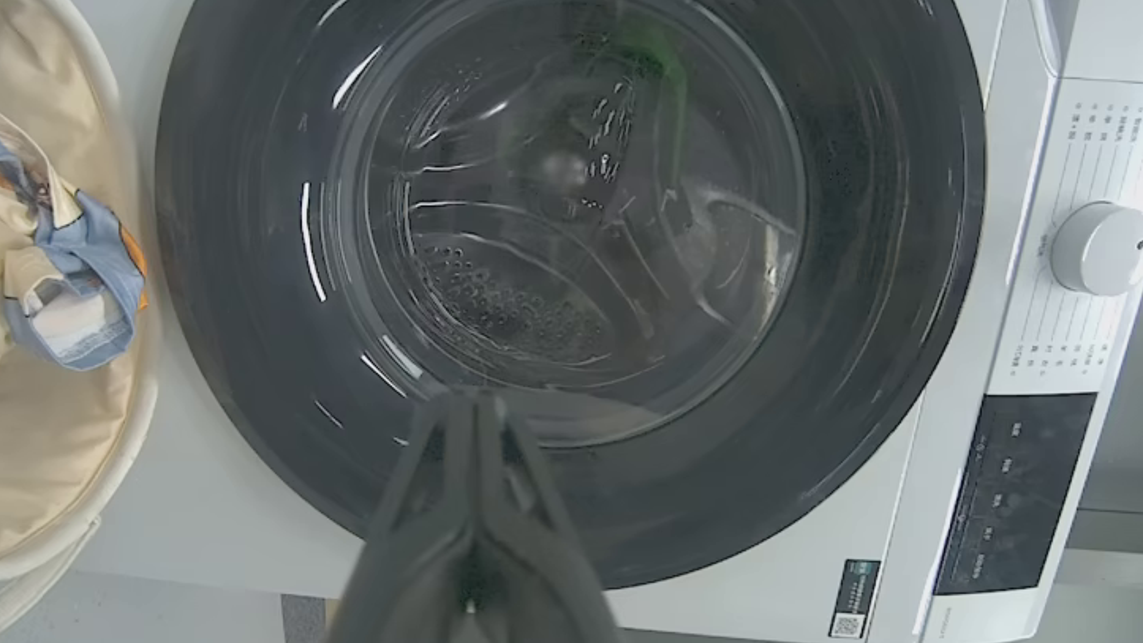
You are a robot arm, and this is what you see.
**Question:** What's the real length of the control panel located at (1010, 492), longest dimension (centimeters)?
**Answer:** approx. 33.7 centimeters

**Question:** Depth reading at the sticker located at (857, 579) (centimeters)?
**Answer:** approx. 53.4 centimeters

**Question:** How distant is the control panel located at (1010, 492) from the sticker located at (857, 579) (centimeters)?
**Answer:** approx. 11.5 centimeters

